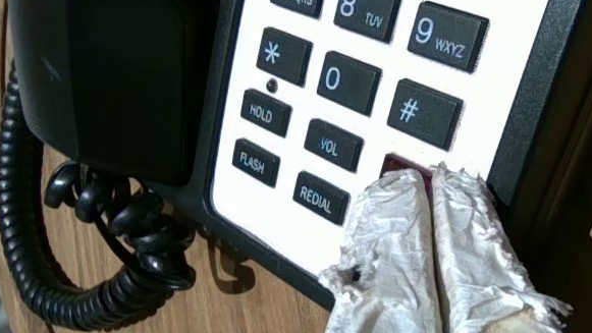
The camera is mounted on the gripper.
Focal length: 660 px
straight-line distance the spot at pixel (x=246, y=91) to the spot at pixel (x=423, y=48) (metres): 0.052
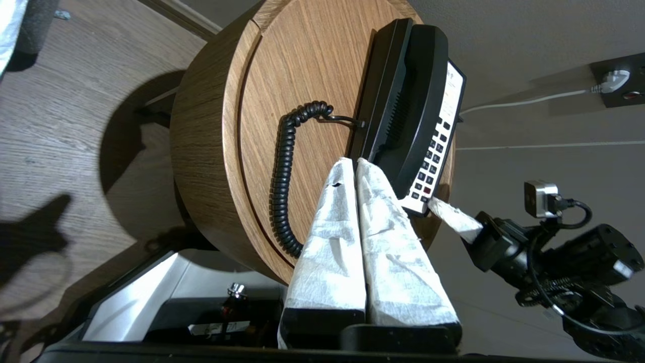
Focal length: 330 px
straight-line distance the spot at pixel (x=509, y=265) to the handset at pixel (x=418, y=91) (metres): 0.245
